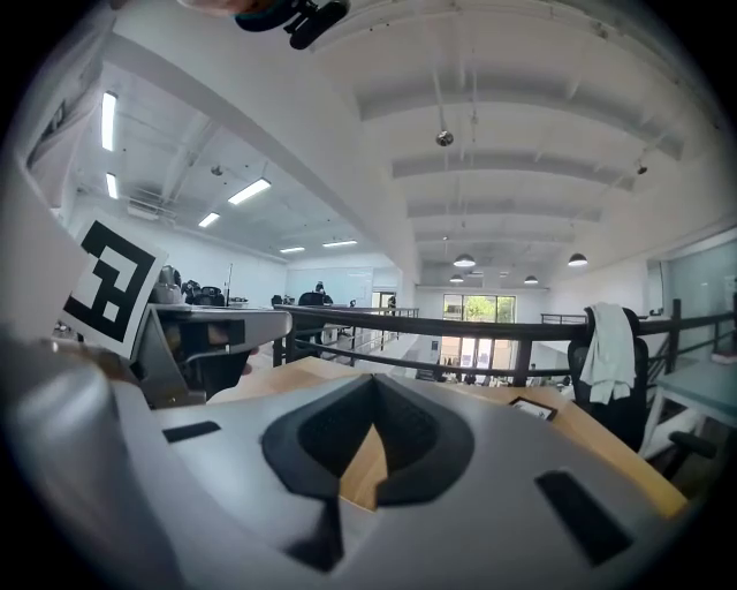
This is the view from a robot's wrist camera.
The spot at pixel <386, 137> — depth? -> Somewhere near 224.6 cm.
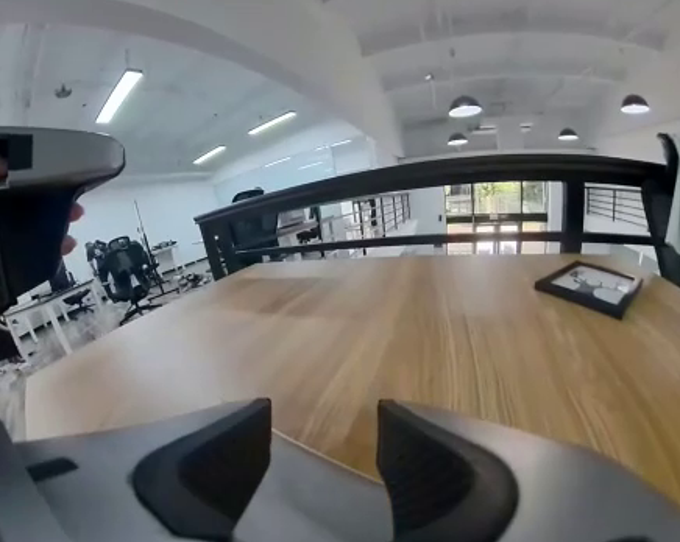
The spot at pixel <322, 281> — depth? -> Somewhere near 56.1 cm.
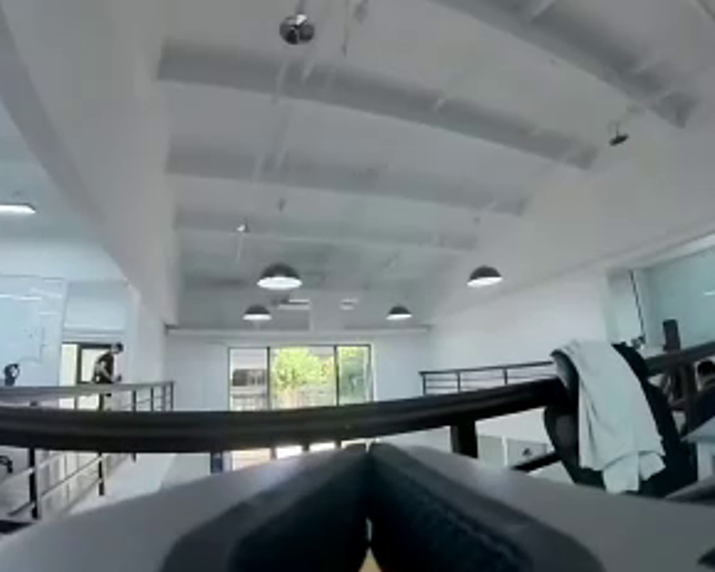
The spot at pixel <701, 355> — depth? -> Somewhere near 135.0 cm.
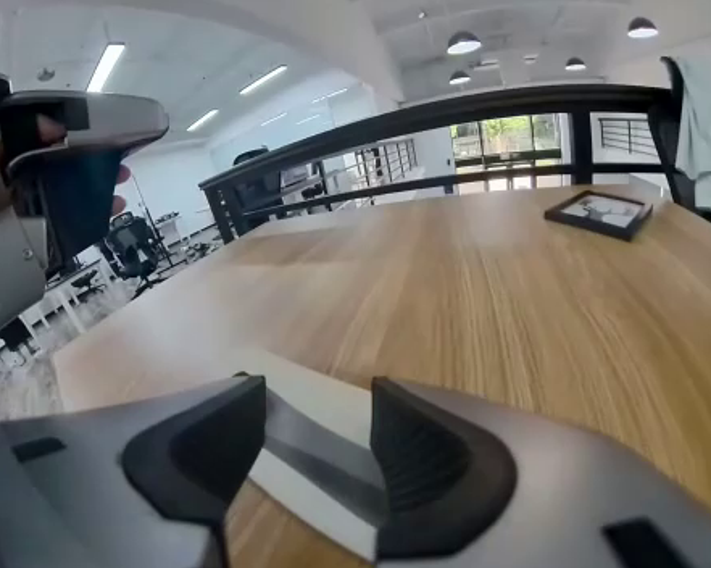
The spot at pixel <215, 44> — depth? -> Somewhere near 244.6 cm.
